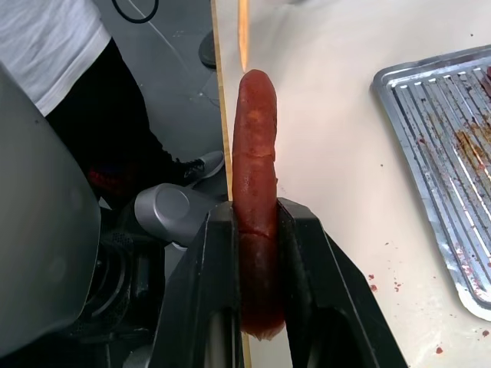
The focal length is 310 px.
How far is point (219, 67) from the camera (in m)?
0.400
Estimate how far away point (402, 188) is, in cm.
24.8
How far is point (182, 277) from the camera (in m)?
0.064
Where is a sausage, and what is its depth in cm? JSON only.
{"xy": [255, 128], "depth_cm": 9.8}
